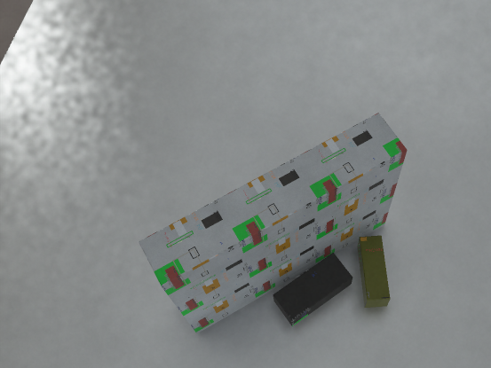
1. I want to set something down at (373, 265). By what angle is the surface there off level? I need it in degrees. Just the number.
0
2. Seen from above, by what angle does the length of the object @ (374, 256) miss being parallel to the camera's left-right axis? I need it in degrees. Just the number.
88
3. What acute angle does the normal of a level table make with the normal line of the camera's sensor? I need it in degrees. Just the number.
25
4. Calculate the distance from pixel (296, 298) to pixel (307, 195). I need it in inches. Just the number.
6
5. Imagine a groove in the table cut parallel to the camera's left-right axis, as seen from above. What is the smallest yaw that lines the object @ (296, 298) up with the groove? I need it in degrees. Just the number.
34
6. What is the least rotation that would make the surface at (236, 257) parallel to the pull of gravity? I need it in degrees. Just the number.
0
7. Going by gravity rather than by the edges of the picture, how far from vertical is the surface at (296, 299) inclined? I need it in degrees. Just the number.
90
